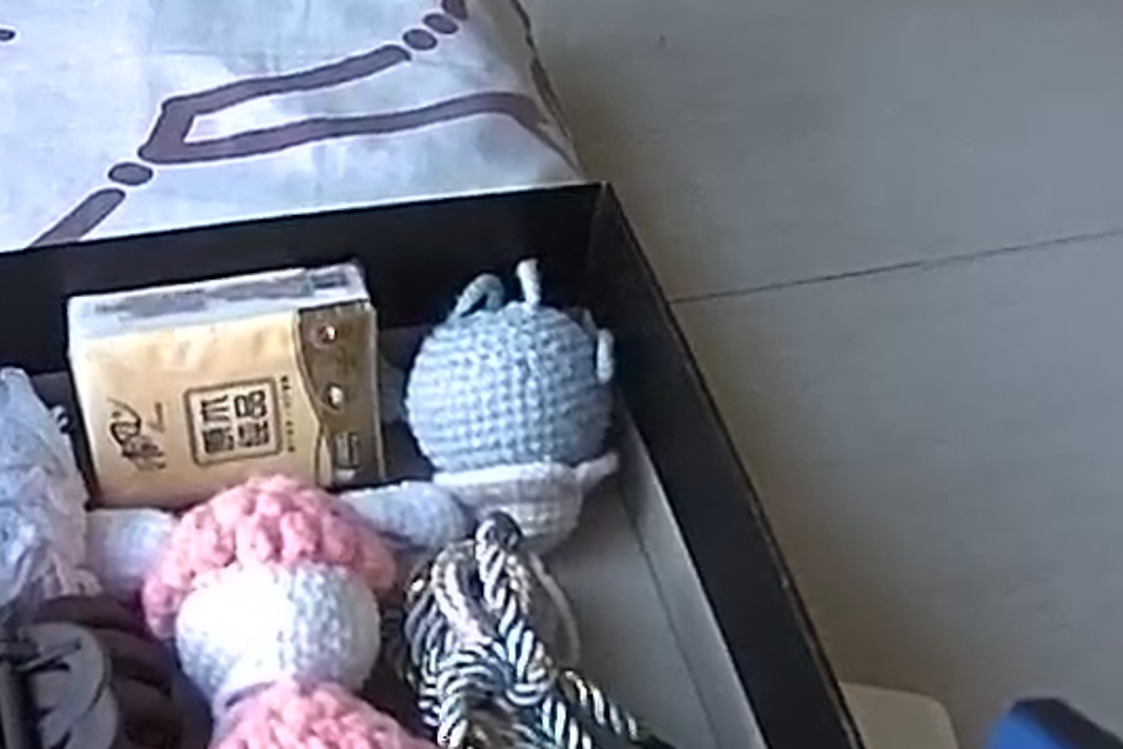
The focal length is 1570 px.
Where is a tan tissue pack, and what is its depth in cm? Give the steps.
Position in the image: (232, 396)
Endpoints: (78, 408), (376, 370)
Apparent span = √((376 − 78)² + (408 − 370)²) = 300 px
Physical span ≈ 7.4 cm
Distance from the camera = focal length × physical span ÷ apparent span = 1570 × 7.4 ÷ 300 = 38.7 cm
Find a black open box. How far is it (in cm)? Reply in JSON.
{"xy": [758, 554], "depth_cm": 33.4}
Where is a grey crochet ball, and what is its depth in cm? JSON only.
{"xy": [509, 386], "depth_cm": 37.9}
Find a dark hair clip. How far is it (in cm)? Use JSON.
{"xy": [43, 701], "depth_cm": 31.0}
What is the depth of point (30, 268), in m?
0.375
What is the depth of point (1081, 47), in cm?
89.3
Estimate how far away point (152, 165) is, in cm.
50.3
